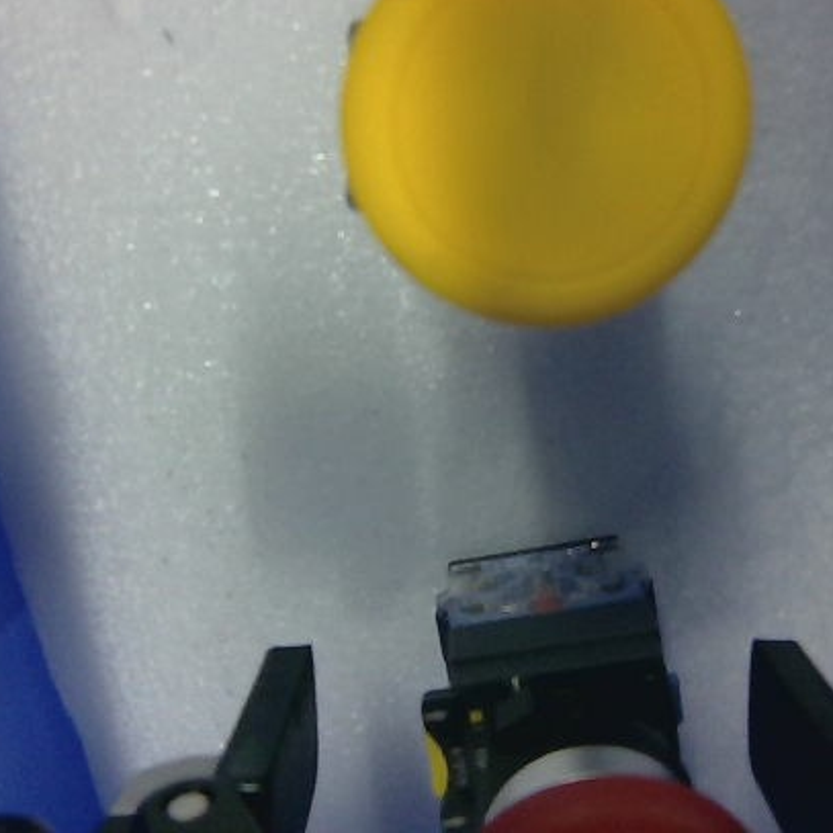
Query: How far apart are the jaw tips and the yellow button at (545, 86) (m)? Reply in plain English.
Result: The yellow button at (545, 86) is 0.111 m away.
